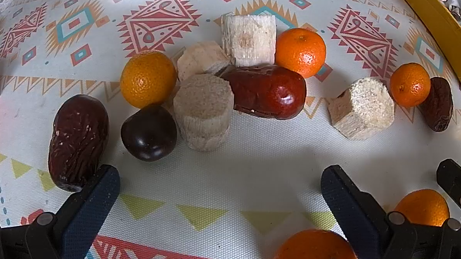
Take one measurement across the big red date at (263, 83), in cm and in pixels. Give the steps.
Real size ≈ 2.6 cm
Edges: (259, 116), (266, 65)
Apparent size = sqrt((266 - 259)^2 + (116 - 65)^2) = 51 px
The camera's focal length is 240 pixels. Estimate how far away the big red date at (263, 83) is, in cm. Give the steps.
Depth = focal length * real size / apparent size = 240 * 2.6 / 51 = 12.2 cm
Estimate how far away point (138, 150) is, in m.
0.10
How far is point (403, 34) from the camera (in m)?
0.19
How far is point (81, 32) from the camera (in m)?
0.18
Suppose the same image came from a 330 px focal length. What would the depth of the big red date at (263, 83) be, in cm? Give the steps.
Depth = focal length * real size / apparent size = 330 * 2.6 / 51 = 16.8 cm
